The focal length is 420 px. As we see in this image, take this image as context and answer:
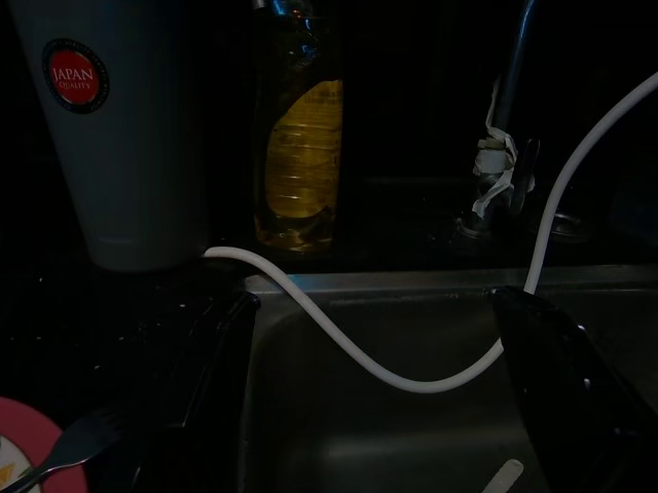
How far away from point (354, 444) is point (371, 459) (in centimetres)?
2.5

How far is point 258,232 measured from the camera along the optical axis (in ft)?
1.412

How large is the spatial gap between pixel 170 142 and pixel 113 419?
0.206 metres

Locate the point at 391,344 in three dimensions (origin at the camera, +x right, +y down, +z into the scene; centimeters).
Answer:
(6.0, 10.2, 42.8)

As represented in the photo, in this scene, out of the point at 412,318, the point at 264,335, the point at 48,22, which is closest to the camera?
the point at 48,22

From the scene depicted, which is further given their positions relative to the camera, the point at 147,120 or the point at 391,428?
the point at 391,428

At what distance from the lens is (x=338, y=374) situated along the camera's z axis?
41.0 cm

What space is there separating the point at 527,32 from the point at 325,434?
442 mm

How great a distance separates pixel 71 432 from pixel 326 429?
11.56 inches

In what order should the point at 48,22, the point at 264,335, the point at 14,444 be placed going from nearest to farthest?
1. the point at 14,444
2. the point at 48,22
3. the point at 264,335

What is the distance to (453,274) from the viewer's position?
0.431m

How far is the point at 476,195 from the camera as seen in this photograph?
443mm

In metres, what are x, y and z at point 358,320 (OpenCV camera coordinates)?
(0.025, 0.075, 0.409)

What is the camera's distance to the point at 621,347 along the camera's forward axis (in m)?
0.477

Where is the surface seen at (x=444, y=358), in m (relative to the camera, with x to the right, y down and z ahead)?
(0.121, 0.124, 0.451)

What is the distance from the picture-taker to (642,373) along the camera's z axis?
1.593 feet

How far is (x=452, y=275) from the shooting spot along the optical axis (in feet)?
1.410

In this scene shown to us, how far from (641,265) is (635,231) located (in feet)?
0.152

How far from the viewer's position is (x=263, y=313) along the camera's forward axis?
372 millimetres

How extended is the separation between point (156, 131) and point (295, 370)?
232 millimetres

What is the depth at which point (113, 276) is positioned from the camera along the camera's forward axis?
35.4 centimetres

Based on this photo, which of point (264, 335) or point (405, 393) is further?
point (405, 393)

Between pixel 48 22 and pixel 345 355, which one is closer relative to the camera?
pixel 48 22
